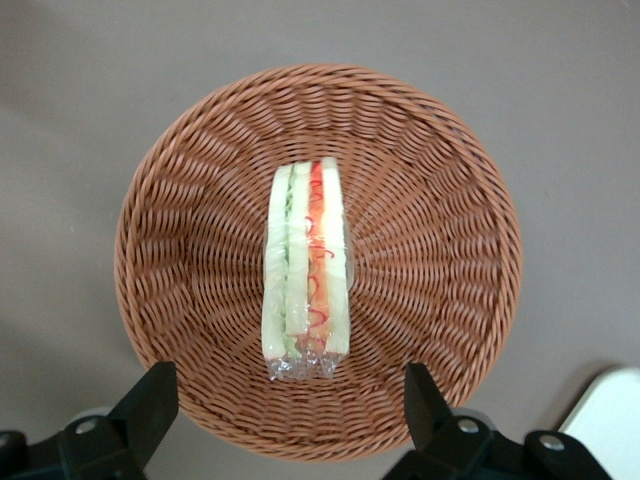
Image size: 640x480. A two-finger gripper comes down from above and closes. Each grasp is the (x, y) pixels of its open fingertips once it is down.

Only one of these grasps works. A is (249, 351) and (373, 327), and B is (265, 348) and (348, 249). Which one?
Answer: A

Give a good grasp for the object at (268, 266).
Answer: [[239, 295], [372, 283]]

